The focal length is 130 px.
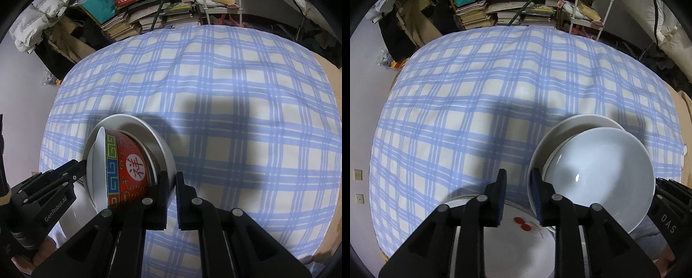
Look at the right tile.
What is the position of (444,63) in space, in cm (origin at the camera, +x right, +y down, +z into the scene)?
(-16.3, -16.6, 22.0)

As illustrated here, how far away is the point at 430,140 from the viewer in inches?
6.98

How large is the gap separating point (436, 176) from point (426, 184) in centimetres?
3.0

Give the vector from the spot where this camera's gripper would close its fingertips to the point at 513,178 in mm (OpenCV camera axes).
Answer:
(-7, 15, 32)

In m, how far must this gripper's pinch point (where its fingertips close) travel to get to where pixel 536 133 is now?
0.063

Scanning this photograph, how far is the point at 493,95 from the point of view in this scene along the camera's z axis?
180 mm

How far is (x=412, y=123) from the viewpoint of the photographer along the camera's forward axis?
0.186 m

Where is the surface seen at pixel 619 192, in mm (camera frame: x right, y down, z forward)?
(124, 66, 119)

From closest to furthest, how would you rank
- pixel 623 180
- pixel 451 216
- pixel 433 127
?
pixel 451 216
pixel 623 180
pixel 433 127

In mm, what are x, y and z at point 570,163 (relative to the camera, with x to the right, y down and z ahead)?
(54, 25, 130)

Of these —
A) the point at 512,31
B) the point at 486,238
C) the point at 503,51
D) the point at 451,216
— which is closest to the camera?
the point at 451,216

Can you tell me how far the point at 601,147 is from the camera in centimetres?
12.2

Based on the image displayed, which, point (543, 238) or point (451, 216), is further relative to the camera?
point (543, 238)

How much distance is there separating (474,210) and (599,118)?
14.6 cm

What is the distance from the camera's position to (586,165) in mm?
133

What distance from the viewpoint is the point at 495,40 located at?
0.222 m

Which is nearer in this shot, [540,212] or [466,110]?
[540,212]

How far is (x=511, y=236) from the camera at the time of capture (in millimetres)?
142

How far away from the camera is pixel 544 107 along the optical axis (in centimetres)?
17.9

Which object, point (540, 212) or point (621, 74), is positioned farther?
point (621, 74)

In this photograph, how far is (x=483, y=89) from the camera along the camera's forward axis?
184mm

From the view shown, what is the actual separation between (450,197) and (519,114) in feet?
0.511

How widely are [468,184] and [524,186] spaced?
7.6 cm

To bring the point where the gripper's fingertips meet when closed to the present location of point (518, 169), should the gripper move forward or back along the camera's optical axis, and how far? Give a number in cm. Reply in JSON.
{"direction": "forward", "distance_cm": 3.4}

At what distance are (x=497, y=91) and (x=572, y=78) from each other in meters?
0.126

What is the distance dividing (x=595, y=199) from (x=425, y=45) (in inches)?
23.53

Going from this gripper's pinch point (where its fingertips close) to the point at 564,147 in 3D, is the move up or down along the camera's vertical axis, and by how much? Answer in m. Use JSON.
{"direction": "up", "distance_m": 0.027}
